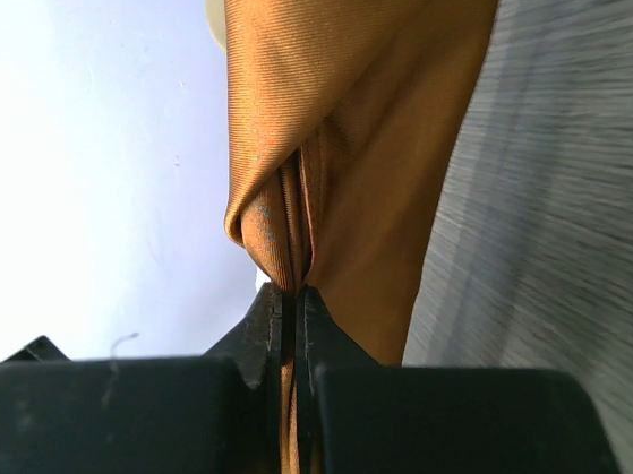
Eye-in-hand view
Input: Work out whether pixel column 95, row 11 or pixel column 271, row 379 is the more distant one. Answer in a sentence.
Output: Of pixel column 95, row 11 and pixel column 271, row 379, the one with the larger depth is pixel column 95, row 11.
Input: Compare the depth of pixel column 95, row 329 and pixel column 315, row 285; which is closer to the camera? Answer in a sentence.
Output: From the camera's viewpoint, the closer of pixel column 95, row 329 and pixel column 315, row 285 is pixel column 315, row 285.
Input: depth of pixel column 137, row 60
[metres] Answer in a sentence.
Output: From the lens, pixel column 137, row 60 is about 0.677 meters away.
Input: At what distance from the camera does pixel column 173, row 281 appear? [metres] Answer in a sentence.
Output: Measured from the camera, pixel column 173, row 281 is 0.810 meters away.
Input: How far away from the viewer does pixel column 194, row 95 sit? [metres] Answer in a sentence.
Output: Along the camera's viewing axis, pixel column 194, row 95 is 0.709 meters out.
